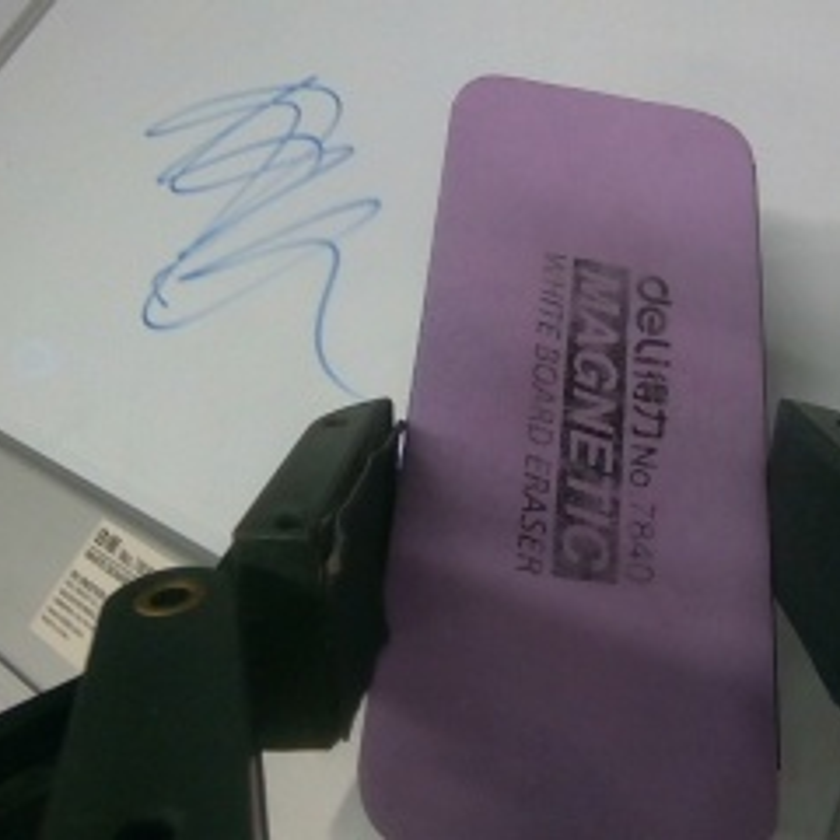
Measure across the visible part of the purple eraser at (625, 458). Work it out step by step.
Actual size ≈ 4.4 cm
Edges: (404, 458), (764, 458)
Apparent size = 764 - 404 = 360 px
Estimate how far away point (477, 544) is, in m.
0.089
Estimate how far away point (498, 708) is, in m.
0.083
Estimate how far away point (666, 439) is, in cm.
9.3
